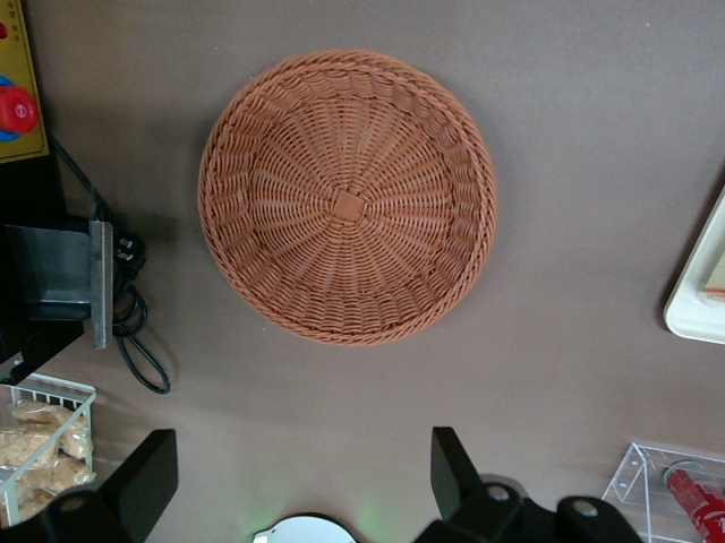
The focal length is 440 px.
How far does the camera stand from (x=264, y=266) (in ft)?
1.622

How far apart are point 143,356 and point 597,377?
23.24 inches

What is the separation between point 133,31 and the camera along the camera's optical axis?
1.412 feet

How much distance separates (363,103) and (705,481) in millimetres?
637

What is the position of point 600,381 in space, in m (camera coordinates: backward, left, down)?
(-0.542, -0.292, 0.130)

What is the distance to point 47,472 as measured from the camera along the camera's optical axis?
0.620 metres

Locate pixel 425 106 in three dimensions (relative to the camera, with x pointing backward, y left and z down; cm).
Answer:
(-39.2, -5.3, -15.2)

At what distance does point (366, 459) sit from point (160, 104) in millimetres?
522

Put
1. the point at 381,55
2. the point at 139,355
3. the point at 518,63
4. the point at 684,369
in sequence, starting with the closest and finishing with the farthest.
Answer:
the point at 381,55 < the point at 518,63 < the point at 684,369 < the point at 139,355

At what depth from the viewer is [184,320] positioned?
562 mm

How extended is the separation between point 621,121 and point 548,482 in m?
0.480

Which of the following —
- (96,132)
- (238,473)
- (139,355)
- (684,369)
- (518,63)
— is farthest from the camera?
(238,473)

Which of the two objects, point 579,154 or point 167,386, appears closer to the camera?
point 579,154

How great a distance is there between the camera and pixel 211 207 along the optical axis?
440 millimetres

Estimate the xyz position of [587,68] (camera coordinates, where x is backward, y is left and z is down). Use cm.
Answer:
(-40.7, -20.7, -19.5)

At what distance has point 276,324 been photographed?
49.1 centimetres

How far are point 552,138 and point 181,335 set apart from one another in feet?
1.625

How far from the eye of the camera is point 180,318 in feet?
1.841

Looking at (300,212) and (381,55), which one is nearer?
(381,55)

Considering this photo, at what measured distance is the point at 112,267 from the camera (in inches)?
19.27

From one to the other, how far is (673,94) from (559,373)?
12.77 inches

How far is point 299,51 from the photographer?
423 millimetres

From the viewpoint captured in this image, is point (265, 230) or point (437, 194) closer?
point (437, 194)
